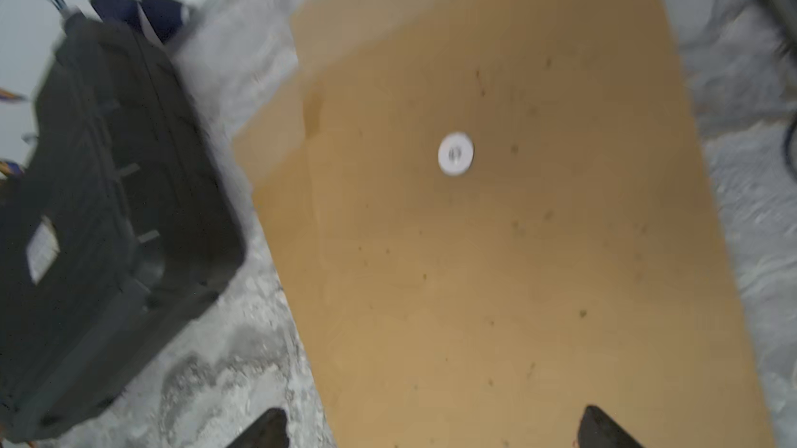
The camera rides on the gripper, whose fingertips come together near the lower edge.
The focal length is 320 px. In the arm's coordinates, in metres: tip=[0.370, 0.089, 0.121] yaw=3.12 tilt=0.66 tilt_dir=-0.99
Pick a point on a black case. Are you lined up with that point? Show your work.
Black case: at (119, 183)
Going straight down, the gripper lands at: (510, 344)
Gap right in the image: about -0.296 m
Gap up in the image: about 0.106 m
Image right, in the arm's axes = (cos(yaw), sin(yaw)) = (cos(3.12), sin(3.12)) = (-1.000, 0.022)
Image up, in the arm's axes = (-sin(yaw), cos(yaw)) = (-0.022, -1.000)
Move = gap right * image right + gap up * image up = -0.296 * (-1.000, 0.022) + 0.106 * (-0.022, -1.000) = (0.294, -0.113) m
Target = tip + move = (0.370, 0.089) + (0.294, -0.113) = (0.664, -0.024) m
Distance to move = sqrt(0.294^2 + (-0.113)^2) = 0.315 m
Lined up (within 0.02 m)? 0.315 >= 0.02, so no
